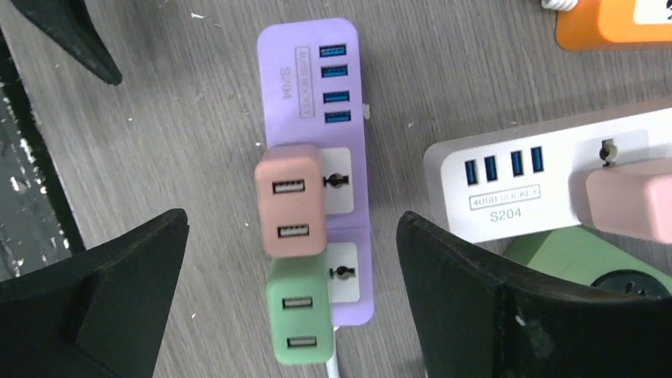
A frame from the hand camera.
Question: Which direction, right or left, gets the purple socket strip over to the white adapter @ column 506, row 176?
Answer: right

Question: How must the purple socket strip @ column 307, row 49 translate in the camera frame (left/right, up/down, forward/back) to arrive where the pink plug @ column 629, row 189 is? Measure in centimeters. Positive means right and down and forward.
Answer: [12.2, 6.5, -3.6]

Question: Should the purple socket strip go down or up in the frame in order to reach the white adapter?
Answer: down

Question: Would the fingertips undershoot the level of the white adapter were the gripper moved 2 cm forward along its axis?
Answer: Yes.

